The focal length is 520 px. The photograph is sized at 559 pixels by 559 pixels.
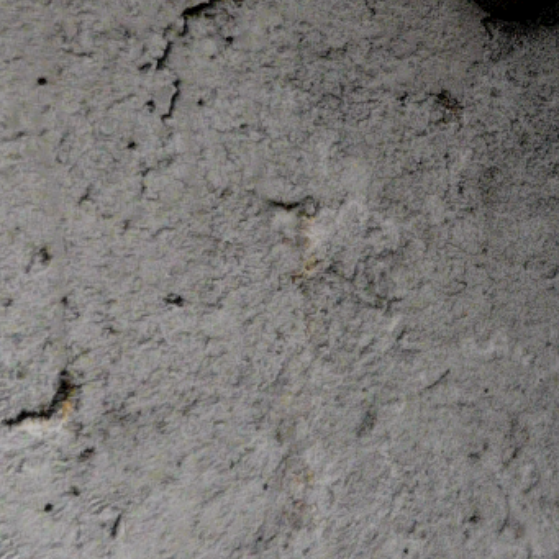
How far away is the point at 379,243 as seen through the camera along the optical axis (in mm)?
2056

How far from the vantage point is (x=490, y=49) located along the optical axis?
2314 mm

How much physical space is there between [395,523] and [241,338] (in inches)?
36.1

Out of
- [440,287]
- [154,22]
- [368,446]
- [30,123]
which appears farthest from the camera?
[440,287]

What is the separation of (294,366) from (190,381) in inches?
14.4

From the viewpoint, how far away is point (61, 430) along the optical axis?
1.65m

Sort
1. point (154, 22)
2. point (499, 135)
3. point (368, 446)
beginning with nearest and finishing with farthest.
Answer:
1. point (154, 22)
2. point (368, 446)
3. point (499, 135)

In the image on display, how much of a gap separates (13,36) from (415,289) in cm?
167

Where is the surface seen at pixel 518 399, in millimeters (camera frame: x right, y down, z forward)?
(1038, 506, 2271)

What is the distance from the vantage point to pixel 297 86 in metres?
1.96

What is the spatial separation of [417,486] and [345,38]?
1.79 metres

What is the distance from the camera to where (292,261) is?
6.32 feet

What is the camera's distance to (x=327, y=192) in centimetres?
198

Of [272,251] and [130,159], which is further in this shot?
[272,251]

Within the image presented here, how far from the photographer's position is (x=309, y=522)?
191 centimetres

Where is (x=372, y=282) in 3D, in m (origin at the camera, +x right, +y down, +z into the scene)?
(0.37, 0.00, 2.04)

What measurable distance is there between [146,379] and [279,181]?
0.81 meters

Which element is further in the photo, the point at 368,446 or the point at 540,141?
the point at 540,141

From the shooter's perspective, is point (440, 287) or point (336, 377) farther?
point (440, 287)

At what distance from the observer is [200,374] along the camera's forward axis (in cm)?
180

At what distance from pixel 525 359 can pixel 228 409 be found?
1336mm

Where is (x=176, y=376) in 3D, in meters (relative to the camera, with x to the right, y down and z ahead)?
(-0.33, 0.30, 1.77)

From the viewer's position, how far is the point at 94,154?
5.57ft
